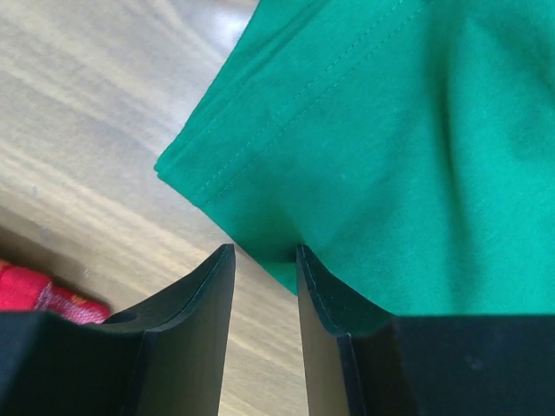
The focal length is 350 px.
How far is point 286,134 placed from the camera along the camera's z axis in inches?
5.32

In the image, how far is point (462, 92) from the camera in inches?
4.75

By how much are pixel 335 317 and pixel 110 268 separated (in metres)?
0.14

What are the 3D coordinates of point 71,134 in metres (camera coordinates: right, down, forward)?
(-0.090, -0.032, 0.151)

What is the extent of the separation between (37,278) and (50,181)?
0.148 feet

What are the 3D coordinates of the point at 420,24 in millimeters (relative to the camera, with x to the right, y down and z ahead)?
(48, -62, 116)

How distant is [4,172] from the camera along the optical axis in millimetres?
164

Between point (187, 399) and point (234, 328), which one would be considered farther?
point (234, 328)

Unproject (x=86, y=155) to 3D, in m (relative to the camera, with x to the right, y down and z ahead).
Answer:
(-0.085, -0.023, 0.153)

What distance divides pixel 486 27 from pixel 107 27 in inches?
5.29

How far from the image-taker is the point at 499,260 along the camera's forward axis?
140 millimetres

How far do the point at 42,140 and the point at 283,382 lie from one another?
16.8 cm

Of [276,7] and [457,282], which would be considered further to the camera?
[457,282]

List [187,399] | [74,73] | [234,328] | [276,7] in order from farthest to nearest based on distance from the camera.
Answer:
1. [234,328]
2. [74,73]
3. [276,7]
4. [187,399]

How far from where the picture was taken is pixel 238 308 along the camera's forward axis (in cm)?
17.2

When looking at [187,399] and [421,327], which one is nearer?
[421,327]

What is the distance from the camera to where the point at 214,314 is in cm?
10.3

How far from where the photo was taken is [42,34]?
0.14 m

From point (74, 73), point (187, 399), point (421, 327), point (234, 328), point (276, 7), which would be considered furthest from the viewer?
point (234, 328)

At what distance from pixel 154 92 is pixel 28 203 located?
91mm

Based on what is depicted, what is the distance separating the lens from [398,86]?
4.90 inches

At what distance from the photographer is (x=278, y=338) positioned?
17.5cm

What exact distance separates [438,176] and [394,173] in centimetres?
1.7
